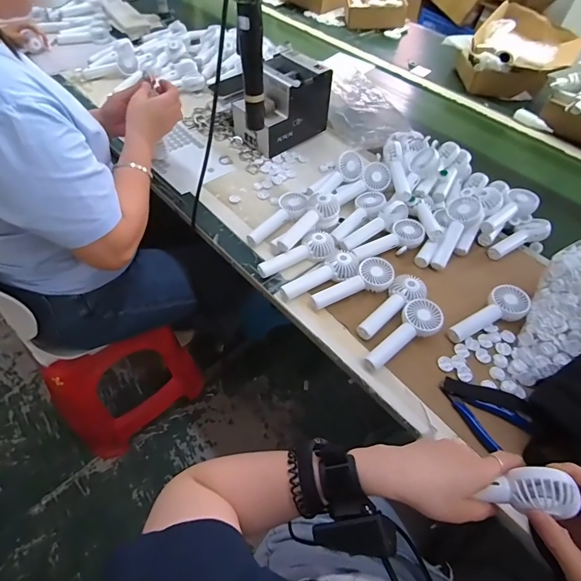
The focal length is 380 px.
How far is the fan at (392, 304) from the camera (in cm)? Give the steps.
Edge pixels: (356, 332), (424, 282)
Physical size ≈ 13.1 cm
Size in pixels = √((424 − 356)² + (332 − 282)²) = 84 px
Distance = focal length × physical size ÷ size in pixels = 380 × 13.1 ÷ 84 = 59.3 cm
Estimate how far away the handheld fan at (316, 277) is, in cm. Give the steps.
Edge pixels: (281, 289), (358, 259)
Physical size ≈ 13.6 cm
Size in pixels = √((358 − 281)² + (289 − 259)²) = 83 px
Distance = focal length × physical size ÷ size in pixels = 380 × 13.6 ÷ 83 = 62.3 cm
